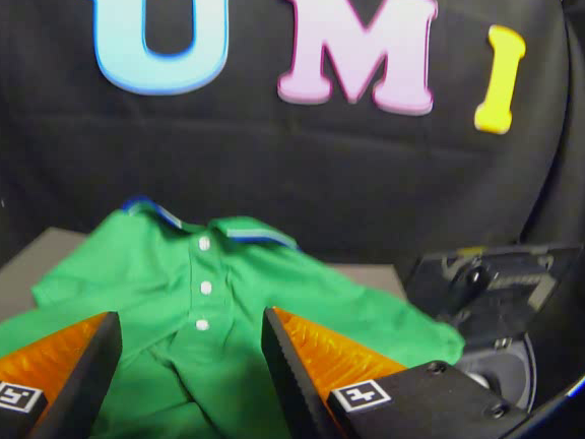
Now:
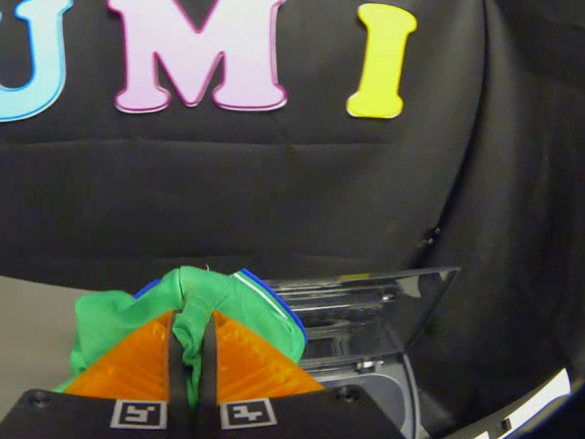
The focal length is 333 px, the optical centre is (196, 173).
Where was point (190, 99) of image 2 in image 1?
[352, 93]
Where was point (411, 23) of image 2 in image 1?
[523, 48]
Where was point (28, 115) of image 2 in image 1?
[181, 90]
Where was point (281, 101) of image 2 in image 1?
[429, 106]
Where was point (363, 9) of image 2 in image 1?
[491, 31]
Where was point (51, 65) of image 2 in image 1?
[213, 39]
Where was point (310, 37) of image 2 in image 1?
[452, 49]
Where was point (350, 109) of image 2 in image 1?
[476, 120]
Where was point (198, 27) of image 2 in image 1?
[366, 26]
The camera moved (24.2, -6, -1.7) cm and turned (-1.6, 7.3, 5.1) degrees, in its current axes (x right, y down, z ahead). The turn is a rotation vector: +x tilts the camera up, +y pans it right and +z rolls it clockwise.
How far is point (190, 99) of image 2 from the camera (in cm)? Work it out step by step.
In image 1: (352, 93)
Lens distortion: too large to triangulate
Estimated depth ~ 67.9 cm
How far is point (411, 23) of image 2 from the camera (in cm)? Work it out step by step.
In image 1: (523, 48)
Lens distortion: too large to triangulate
Estimated depth ~ 58.5 cm
